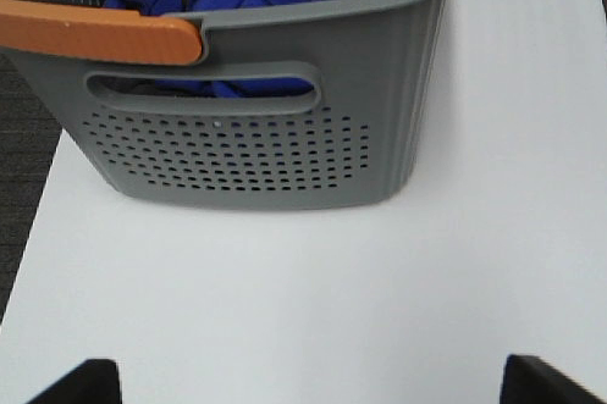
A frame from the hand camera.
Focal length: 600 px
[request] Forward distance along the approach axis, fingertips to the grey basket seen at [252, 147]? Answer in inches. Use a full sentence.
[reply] The remaining forward travel before the fingers are even with the grey basket seen at [252, 147] is 9.7 in.
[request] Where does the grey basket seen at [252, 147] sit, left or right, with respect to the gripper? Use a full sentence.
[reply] To reach the grey basket seen at [252, 147], the hand has to go left.
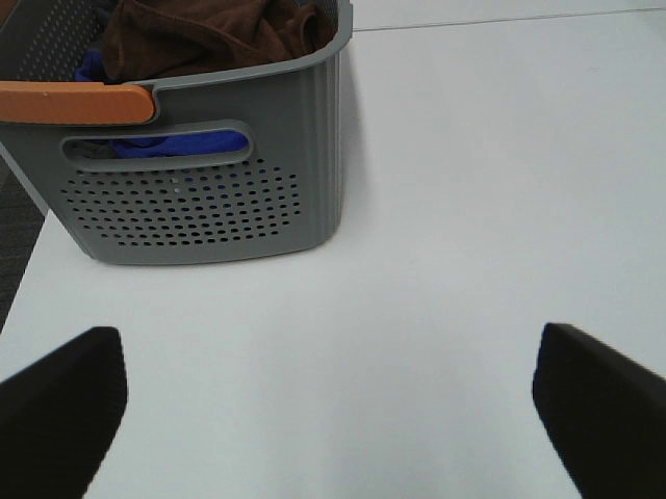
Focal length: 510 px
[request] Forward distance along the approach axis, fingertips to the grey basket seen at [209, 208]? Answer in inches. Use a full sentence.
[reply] The remaining forward travel before the fingers are even with the grey basket seen at [209, 208] is 10.3 in.
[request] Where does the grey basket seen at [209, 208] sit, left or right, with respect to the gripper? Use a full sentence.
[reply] To reach the grey basket seen at [209, 208], the hand has to go left.
